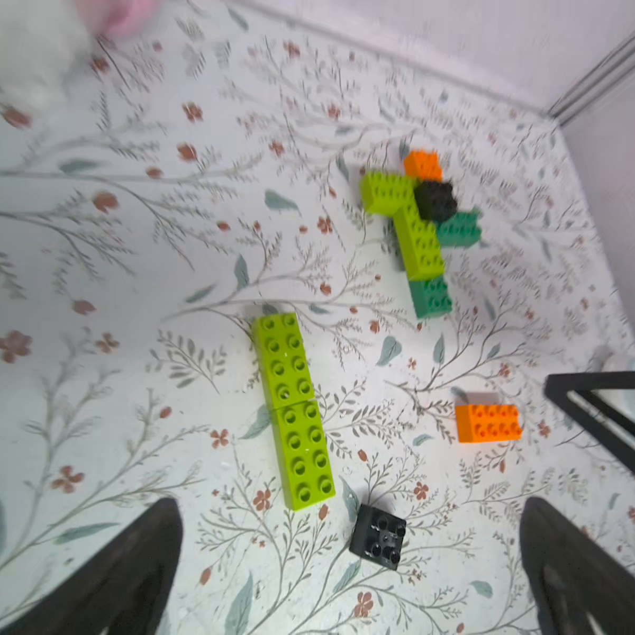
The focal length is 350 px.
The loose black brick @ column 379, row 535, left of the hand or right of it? Right, no doubt.
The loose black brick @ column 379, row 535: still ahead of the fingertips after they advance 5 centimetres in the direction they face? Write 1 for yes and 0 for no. 1
